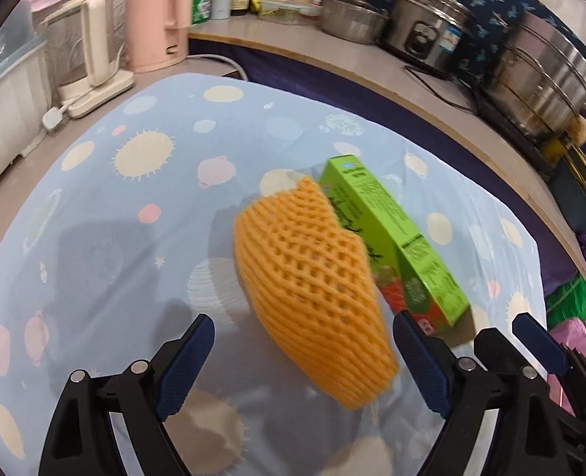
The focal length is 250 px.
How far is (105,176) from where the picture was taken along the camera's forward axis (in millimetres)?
180

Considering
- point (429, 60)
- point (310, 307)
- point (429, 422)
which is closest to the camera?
point (310, 307)

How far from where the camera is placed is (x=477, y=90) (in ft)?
1.48

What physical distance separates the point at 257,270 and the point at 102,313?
4.58 inches

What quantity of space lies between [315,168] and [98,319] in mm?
219

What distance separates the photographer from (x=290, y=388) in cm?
13.0

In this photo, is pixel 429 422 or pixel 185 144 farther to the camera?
pixel 185 144

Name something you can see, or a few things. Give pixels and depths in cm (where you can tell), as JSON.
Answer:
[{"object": "long green carton", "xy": [387, 224], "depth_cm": 15.6}, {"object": "orange foam fruit net", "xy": [310, 273]}, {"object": "blue spotted tablecloth", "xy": [119, 208], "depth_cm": 16.8}]

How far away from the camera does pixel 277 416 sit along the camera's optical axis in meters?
0.12

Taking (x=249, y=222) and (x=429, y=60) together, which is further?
(x=429, y=60)

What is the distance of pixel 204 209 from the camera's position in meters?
0.18

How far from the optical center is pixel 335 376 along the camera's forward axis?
0.10 m

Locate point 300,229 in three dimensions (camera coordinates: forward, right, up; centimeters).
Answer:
(11.9, 0.3, 0.4)

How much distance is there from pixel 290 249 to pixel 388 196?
9.9cm

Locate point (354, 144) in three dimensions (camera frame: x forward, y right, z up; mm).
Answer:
(260, 68, 106)

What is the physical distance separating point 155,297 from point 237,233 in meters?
0.07

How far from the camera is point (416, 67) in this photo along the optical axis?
19.28 inches

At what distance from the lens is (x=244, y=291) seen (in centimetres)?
15.7
